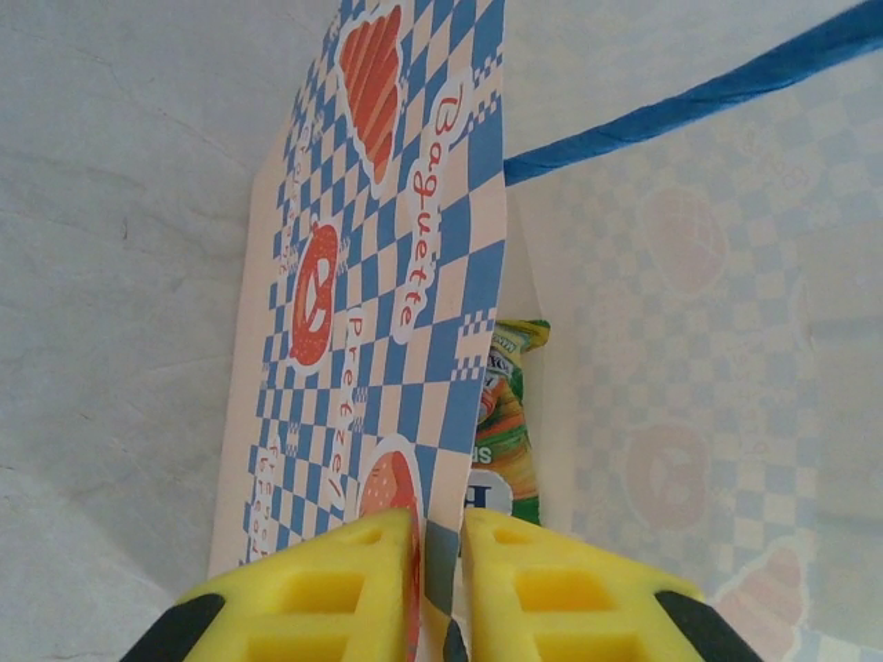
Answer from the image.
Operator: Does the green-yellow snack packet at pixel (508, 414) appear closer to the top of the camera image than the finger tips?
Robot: yes
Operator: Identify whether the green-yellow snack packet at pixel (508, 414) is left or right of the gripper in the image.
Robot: right
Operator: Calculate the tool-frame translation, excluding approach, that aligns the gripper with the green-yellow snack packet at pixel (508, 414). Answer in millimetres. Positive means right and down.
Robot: 44, 113
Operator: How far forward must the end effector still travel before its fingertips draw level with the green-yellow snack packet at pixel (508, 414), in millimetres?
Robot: 201
